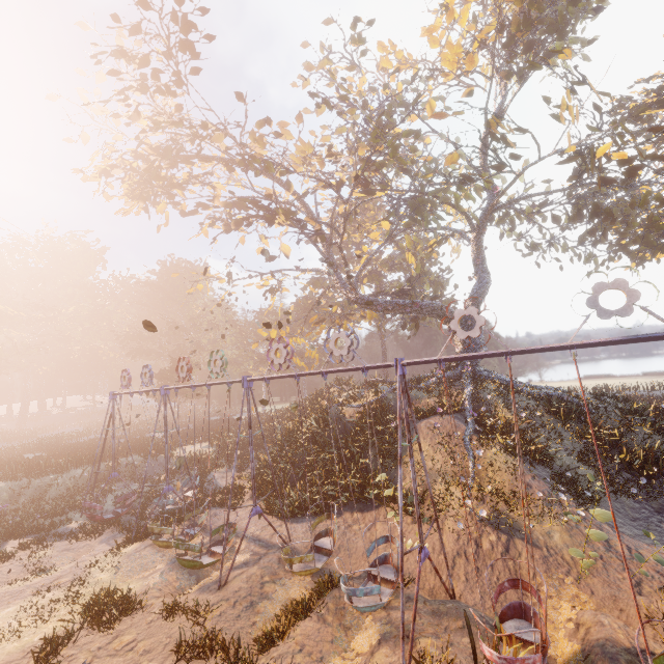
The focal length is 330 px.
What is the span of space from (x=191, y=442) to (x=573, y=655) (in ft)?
93.5

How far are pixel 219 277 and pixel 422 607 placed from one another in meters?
22.9

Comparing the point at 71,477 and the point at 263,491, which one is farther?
the point at 71,477

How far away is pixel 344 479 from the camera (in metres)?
15.4

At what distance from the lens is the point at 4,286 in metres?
53.7

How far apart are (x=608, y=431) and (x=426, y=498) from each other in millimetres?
8608

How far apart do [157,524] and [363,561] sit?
821cm

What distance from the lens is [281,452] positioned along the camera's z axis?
18078 mm

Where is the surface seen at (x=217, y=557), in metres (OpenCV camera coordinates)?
(-4.10, 8.07, 11.88)

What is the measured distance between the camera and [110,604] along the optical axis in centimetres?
943

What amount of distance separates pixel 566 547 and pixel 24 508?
25.7 m

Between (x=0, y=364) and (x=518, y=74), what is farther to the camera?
(x=0, y=364)

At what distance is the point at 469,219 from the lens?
22.7 metres

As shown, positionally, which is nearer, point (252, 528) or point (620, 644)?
point (620, 644)

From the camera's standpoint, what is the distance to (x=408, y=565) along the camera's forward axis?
10727 mm

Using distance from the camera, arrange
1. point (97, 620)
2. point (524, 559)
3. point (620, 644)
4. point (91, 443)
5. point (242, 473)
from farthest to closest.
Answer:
point (91, 443)
point (242, 473)
point (524, 559)
point (97, 620)
point (620, 644)

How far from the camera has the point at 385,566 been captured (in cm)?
970

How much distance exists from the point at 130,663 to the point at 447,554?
8800mm

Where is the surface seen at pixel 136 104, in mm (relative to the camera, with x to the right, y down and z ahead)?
(-10299, -11993, 17484)

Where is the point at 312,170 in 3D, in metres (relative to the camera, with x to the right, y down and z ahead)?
(-1.22, -10.24, 21.08)

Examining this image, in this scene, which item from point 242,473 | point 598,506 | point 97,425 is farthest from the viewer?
point 97,425

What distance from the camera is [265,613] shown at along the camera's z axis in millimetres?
9273

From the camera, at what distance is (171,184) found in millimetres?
21344
